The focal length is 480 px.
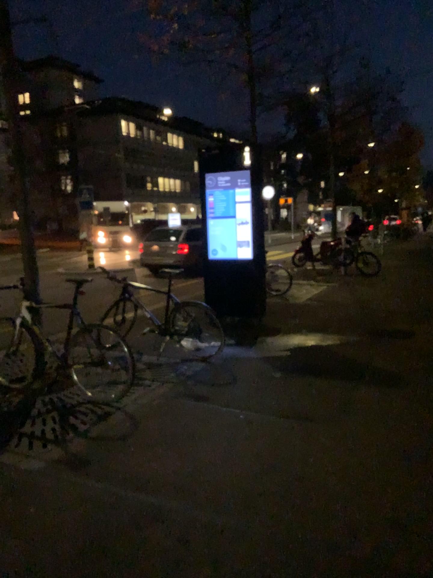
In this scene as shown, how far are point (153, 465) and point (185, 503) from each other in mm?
463

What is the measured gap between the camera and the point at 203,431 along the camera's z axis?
3.44m

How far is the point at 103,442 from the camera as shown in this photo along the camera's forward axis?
10.8 feet

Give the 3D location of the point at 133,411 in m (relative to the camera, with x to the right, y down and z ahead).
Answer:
(-0.65, 1.01, 3.83)

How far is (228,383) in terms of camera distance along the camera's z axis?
173 inches

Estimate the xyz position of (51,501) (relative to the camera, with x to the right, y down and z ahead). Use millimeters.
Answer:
(-876, 1169, 2590)

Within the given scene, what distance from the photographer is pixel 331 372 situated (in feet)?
15.4

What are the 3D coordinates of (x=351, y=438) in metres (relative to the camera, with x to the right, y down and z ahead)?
(0.93, 1.06, 3.30)

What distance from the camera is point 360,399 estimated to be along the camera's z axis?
3.99 m

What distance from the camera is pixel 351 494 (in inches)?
104

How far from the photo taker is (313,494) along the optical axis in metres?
2.64

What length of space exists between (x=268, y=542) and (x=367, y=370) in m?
2.79

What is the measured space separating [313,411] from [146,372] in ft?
5.83

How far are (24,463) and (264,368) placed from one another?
8.20 feet

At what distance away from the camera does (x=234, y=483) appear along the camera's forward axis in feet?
9.04

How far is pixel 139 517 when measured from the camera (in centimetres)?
245
